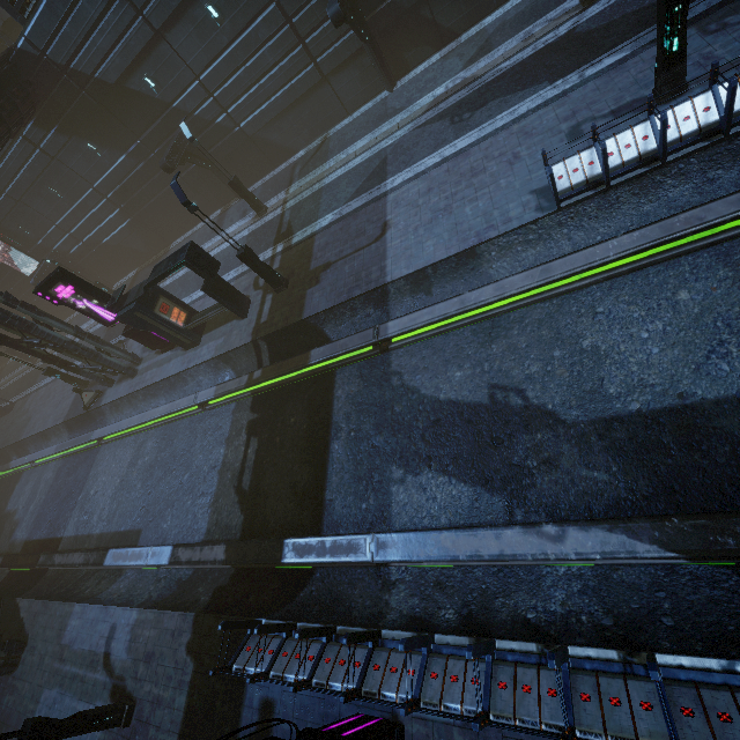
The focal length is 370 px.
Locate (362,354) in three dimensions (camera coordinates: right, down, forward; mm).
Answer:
(-271, -563, 13336)

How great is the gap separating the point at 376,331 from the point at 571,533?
8.05 metres

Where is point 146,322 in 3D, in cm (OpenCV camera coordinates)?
(-1054, -226, 1744)

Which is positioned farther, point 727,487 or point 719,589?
point 727,487

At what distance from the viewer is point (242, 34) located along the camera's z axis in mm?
18766

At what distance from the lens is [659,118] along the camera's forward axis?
872cm

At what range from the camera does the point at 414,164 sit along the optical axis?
611 inches

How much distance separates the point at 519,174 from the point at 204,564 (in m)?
16.3

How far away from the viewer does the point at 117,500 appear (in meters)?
18.6

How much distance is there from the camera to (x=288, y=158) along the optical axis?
24.2 metres

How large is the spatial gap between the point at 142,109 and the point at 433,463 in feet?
86.3

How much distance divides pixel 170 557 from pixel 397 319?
11.7 m

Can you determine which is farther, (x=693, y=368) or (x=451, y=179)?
(x=451, y=179)

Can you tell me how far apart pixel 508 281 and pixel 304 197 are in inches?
546

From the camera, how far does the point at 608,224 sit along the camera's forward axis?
1012cm

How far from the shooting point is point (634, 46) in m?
11.6

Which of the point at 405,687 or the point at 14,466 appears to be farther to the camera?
the point at 14,466

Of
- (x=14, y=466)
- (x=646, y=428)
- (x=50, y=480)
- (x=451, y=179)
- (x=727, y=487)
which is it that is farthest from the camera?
(x=14, y=466)

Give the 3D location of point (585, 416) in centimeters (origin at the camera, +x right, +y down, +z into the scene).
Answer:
(501, 109, 860)

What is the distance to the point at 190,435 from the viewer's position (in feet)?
57.7

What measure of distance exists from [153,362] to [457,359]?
59.2 feet

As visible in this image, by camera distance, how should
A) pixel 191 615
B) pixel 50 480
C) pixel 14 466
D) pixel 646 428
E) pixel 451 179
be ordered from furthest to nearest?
pixel 14 466
pixel 50 480
pixel 451 179
pixel 191 615
pixel 646 428

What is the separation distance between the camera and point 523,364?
10023 mm
